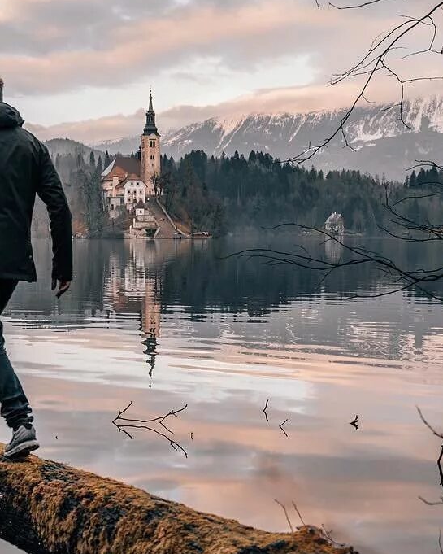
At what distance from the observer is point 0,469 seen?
18.6 ft

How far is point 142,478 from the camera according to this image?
325 inches

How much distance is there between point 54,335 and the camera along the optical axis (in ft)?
70.3

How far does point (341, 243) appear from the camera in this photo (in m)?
4.36

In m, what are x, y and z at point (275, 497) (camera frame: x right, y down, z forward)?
(0.52, 2.12, 7.82)

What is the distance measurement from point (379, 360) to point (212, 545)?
13.8 meters

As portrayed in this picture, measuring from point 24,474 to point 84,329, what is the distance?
1782 centimetres

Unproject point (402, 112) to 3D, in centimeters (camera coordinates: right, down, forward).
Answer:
(100, -90, 484)

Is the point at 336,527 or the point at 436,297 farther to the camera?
the point at 336,527

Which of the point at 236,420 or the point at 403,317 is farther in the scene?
the point at 403,317

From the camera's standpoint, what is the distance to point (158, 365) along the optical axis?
53.4 feet

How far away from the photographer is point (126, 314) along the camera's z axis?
27.2 m

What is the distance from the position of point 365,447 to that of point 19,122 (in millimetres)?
5930

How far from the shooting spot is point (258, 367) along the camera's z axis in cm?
1651

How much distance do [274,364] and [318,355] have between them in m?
1.81

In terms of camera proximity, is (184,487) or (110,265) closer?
(184,487)

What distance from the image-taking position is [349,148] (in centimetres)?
656

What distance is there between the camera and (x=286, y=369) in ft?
53.4

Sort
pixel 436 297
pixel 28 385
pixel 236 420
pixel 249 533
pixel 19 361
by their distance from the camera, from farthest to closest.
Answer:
pixel 19 361, pixel 28 385, pixel 236 420, pixel 249 533, pixel 436 297

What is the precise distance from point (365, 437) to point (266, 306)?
19.6m

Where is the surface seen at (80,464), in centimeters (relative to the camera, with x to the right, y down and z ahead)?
(-151, 202, 867)

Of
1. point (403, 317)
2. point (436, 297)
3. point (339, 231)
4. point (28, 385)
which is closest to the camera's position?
point (436, 297)

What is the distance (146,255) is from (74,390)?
66915 mm
